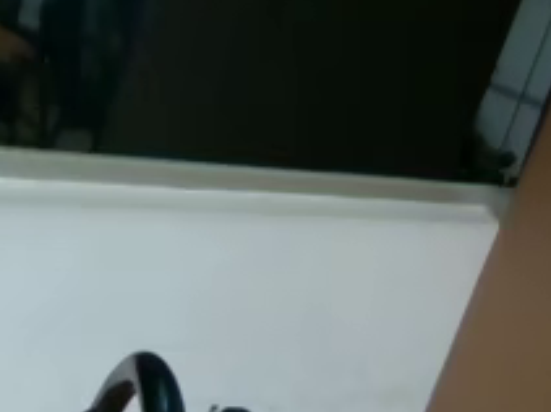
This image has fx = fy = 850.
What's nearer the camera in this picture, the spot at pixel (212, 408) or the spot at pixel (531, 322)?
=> The spot at pixel (212, 408)
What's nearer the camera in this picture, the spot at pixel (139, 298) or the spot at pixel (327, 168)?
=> The spot at pixel (139, 298)
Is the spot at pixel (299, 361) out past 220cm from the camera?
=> No
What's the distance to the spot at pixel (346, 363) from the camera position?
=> 95.8cm
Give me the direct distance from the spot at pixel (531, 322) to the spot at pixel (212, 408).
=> 38.9cm
